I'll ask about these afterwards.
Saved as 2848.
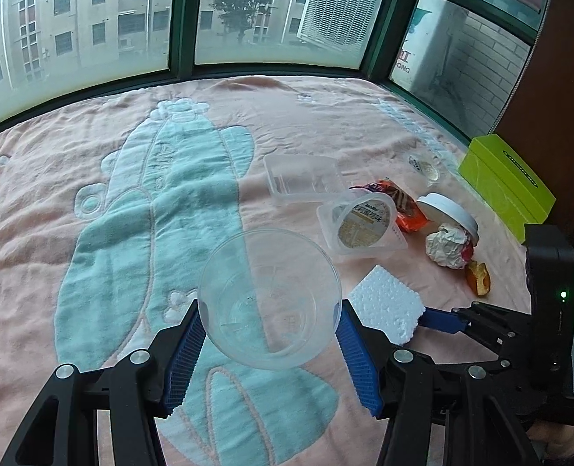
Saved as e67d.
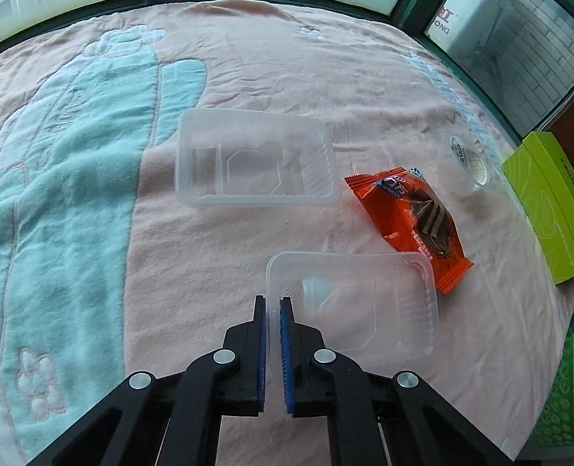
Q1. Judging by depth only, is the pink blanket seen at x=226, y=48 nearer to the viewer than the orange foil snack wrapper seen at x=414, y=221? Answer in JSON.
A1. {"answer": false}

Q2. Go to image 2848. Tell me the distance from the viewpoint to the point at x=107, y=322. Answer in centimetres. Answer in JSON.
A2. {"answer_cm": 16.7}

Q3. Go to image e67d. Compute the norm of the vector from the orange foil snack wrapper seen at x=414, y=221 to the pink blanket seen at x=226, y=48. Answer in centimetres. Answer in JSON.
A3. {"answer_cm": 24.9}

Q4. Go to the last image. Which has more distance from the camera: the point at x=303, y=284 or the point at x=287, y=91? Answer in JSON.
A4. {"answer": "point at x=287, y=91"}

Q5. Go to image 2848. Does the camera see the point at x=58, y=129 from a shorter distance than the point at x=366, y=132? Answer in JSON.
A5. {"answer": true}

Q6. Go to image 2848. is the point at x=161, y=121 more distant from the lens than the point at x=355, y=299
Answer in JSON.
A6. {"answer": true}

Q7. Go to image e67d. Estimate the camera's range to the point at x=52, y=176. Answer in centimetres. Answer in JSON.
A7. {"answer_cm": 12.0}

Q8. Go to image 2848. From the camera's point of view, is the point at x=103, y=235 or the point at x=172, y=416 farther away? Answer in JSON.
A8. {"answer": "point at x=103, y=235"}

